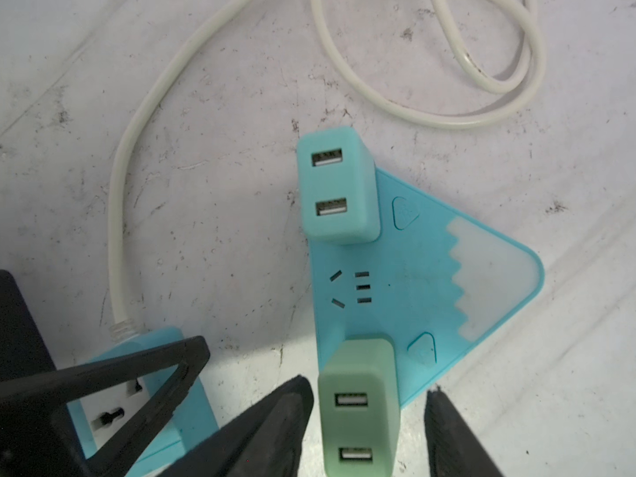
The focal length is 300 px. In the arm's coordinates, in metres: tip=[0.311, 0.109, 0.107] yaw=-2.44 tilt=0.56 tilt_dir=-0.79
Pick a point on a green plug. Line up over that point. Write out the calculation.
Green plug: at (358, 422)
Spot straight below the gripper: (359, 390)
Gap right in the image ≈ 0.000 m
Gap up in the image ≈ -0.011 m
Image right, in the arm's axes = (cos(yaw), sin(yaw)) = (cos(-2.44), sin(-2.44)) = (-0.764, -0.645)
Image up, in the arm's axes = (-sin(yaw), cos(yaw)) = (0.645, -0.764)
Move = gap right × image right + gap up × image up = 0.000 × (-0.764, -0.645) + (-0.011) × (0.645, -0.764) = (-0.007, 0.008) m
Goal = tip + move = (0.311, 0.109) + (-0.007, 0.008) = (0.304, 0.117) m
Distance to move = √((-0.007)² + 0.008²) = 0.011 m
Lined up before moving (within 0.02 m)? 0.011 < 0.02, so yes
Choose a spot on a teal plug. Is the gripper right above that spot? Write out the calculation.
Teal plug: at (337, 189)
Spot straight below the gripper: (359, 390)
Gap right in the image ≈ -0.009 m
Gap up in the image ≈ 0.069 m
Image right, in the arm's axes = (cos(yaw), sin(yaw)) = (cos(-2.44), sin(-2.44)) = (-0.764, -0.645)
Image up, in the arm's axes = (-sin(yaw), cos(yaw)) = (0.645, -0.764)
Move = gap right × image right + gap up × image up = -0.009 × (-0.764, -0.645) + 0.069 × (0.645, -0.764) = (0.051, -0.047) m
Goal = tip + move = (0.311, 0.109) + (0.051, -0.047) = (0.362, 0.062) m
Distance to move = √(0.051² + (-0.047)²) = 0.069 m
Lined up (within 0.02 m)? 0.069 ≥ 0.02, so no
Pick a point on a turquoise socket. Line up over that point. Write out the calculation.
Turquoise socket: at (400, 280)
Spot straight below the gripper: (359, 390)
Gap right in the image ≈ 0.019 m
Gap up in the image ≈ 0.035 m
Image right, in the arm's axes = (cos(yaw), sin(yaw)) = (cos(-2.44), sin(-2.44)) = (-0.764, -0.645)
Image up, in the arm's axes = (-sin(yaw), cos(yaw)) = (0.645, -0.764)
Move = gap right × image right + gap up × image up = 0.019 × (-0.764, -0.645) + 0.035 × (0.645, -0.764) = (0.008, -0.039) m
Goal = tip + move = (0.311, 0.109) + (0.008, -0.039) = (0.319, 0.070) m
Distance to move = √(0.008² + (-0.039)²) = 0.040 m
Lined up before moving (within 0.02 m)? 0.040 ≥ 0.02, so no
